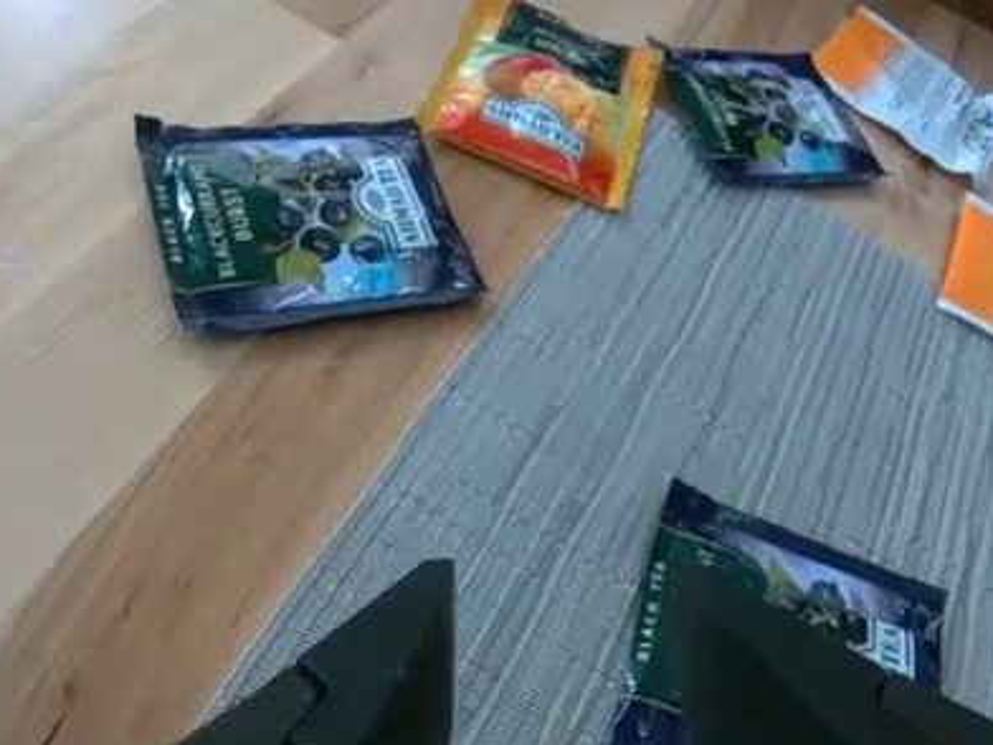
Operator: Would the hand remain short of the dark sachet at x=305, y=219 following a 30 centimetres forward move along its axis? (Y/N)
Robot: N
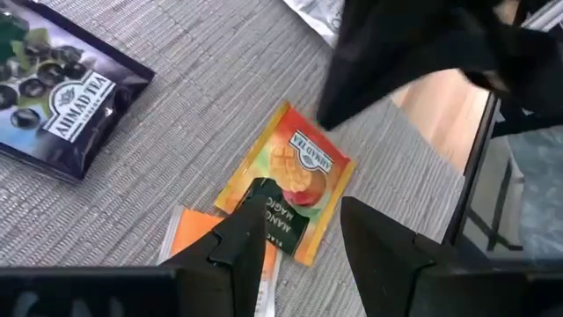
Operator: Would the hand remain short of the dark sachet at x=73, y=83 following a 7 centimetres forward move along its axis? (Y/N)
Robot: N
